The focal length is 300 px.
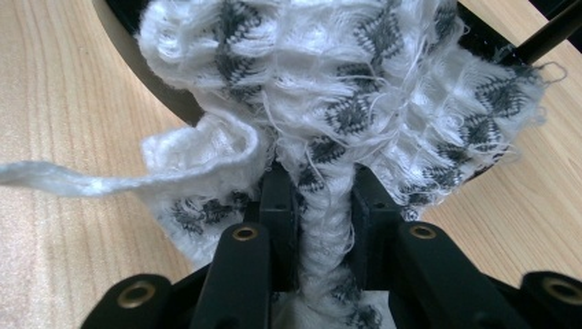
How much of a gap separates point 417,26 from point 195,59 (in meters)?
0.060

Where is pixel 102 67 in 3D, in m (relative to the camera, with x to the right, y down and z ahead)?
(-0.074, -0.038, 0.116)

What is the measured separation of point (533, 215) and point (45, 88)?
9.30 inches

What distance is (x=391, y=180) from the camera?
0.314 ft

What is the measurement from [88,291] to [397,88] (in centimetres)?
10.2

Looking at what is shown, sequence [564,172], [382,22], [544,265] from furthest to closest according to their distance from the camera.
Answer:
[564,172]
[544,265]
[382,22]

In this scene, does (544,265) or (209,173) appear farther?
(544,265)

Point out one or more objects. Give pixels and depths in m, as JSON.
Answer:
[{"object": "knitted cloth", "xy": [323, 124], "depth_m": 0.079}]

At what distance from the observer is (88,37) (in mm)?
120

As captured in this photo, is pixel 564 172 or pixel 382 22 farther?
pixel 564 172

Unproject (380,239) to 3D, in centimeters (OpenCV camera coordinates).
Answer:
(2.2, 1.8, 7.1)

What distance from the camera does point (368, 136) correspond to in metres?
0.084

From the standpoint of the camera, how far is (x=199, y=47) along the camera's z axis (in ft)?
0.240

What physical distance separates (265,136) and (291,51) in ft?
0.080

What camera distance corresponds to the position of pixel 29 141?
0.310 ft

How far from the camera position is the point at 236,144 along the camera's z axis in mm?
85

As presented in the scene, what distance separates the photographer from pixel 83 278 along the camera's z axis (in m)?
0.082

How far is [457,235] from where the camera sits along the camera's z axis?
0.460ft
